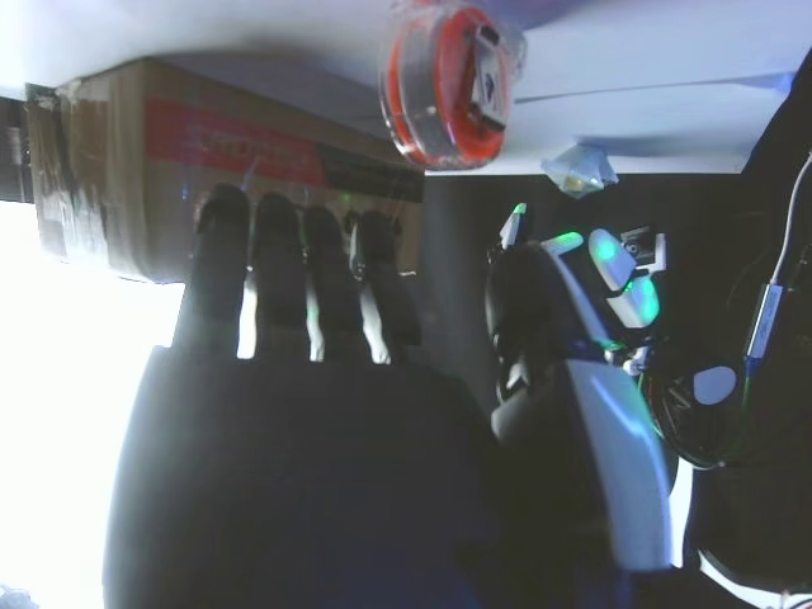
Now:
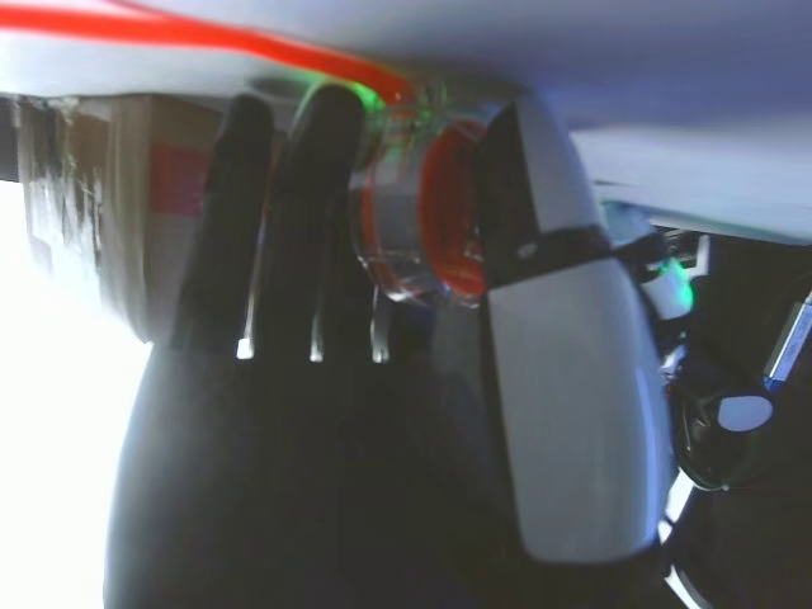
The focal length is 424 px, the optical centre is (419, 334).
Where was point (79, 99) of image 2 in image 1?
[81, 80]
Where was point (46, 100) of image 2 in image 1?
[53, 91]
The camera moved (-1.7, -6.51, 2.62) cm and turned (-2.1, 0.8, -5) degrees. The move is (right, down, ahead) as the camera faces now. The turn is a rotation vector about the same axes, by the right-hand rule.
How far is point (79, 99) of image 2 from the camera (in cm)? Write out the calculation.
Match in image 1: (81, 80)
Lens distortion: too large to triangulate
Depth by eye ≈ 24.9 cm
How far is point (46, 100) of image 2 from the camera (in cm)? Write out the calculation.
Match in image 1: (53, 91)
Lens distortion: too large to triangulate
Depth by eye ≈ 27.7 cm
